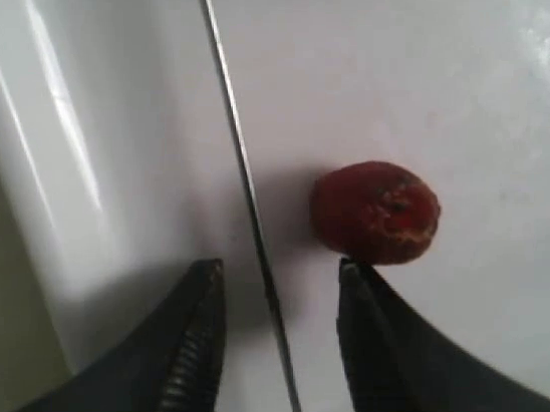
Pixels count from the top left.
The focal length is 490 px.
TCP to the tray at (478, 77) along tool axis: 3 centimeters.
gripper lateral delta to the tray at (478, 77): Right by 5 centimeters.
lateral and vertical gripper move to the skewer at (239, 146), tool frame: Move 1 centimeter left and 3 centimeters up.
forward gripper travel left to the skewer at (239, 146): 1 centimeter.
